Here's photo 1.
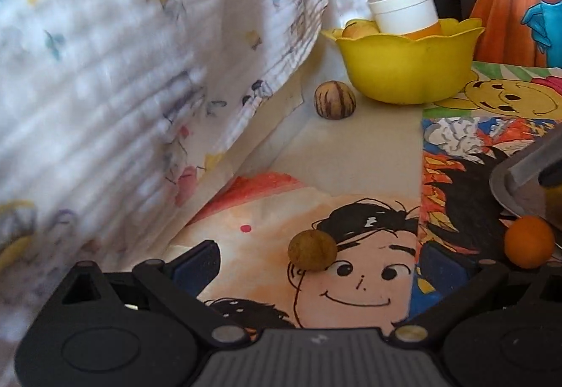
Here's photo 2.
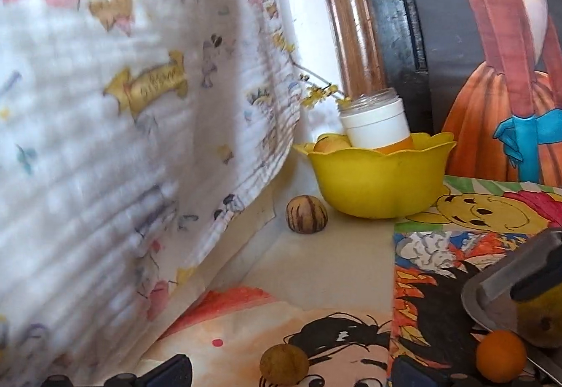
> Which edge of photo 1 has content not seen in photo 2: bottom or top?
bottom
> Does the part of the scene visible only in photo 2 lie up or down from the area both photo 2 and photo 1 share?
up
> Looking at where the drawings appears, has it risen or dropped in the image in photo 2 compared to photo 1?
dropped
